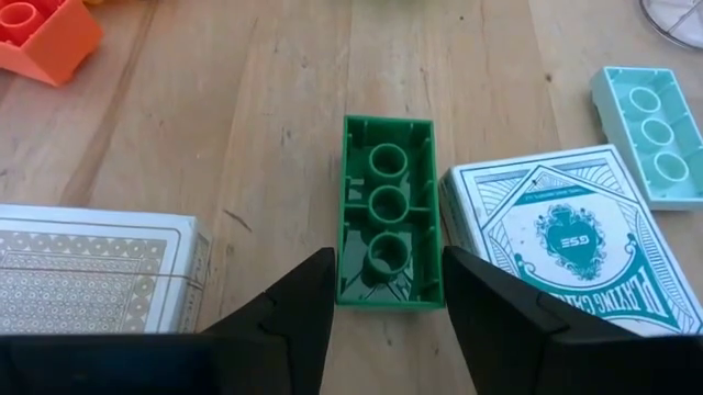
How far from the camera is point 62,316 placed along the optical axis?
97mm

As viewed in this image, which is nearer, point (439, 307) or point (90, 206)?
point (439, 307)

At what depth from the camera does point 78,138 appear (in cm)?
13.9

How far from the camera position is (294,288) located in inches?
2.95

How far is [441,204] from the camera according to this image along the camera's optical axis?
5.28 inches

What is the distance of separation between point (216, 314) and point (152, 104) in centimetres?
9.2

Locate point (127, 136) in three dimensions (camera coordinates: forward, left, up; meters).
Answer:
(0.141, 0.090, 0.025)

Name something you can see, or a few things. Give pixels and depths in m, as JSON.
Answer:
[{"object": "green brick", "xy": [383, 224], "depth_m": 0.113}, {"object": "teal-backed card deck", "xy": [555, 237], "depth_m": 0.115}]

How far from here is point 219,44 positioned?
0.162 metres

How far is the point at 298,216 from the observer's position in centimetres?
13.2

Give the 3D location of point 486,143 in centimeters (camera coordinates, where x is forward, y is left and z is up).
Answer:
(15.0, -5.6, 2.4)

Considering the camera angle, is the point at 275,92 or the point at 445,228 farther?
the point at 275,92

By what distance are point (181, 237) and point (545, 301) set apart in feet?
0.322

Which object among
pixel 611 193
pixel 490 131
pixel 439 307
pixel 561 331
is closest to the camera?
pixel 561 331

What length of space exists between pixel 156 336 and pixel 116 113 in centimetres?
14.3

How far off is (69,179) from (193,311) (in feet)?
0.242

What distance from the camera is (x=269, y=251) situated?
0.126 meters

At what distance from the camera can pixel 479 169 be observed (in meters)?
0.124
